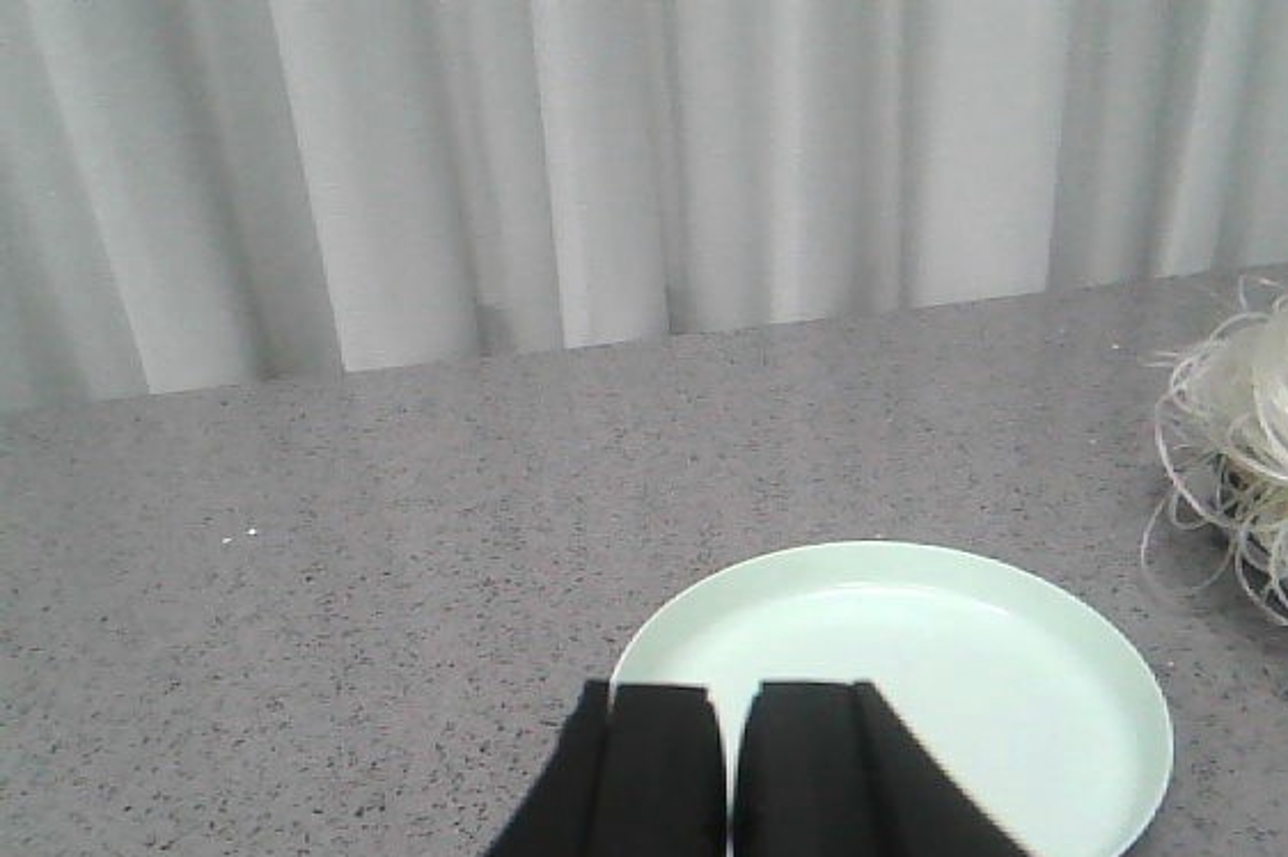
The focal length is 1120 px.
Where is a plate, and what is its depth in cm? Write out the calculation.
Position in the image: (1011, 677)
Edges: (657, 613), (1170, 761)
Apparent size = sqrt((1170 - 657)^2 + (761 - 613)^2) = 534 px
Physical size ≈ 18.1 cm
Depth = focal length * physical size / apparent size = 1120 * 18.1 / 534 = 38.0 cm
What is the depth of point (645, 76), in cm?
64.3
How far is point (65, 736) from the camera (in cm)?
41.0
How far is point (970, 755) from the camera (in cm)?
37.2
